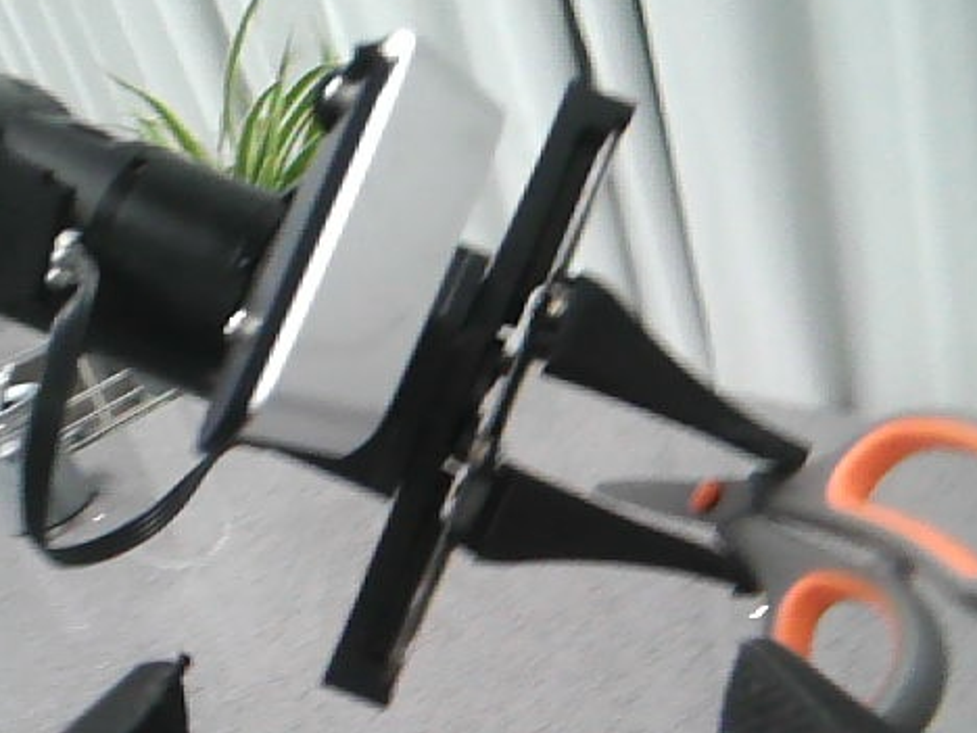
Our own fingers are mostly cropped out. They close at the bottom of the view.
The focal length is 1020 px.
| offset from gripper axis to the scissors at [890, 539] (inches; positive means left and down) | -3.8, 1.1 |
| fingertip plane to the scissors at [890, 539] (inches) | 4.2 |
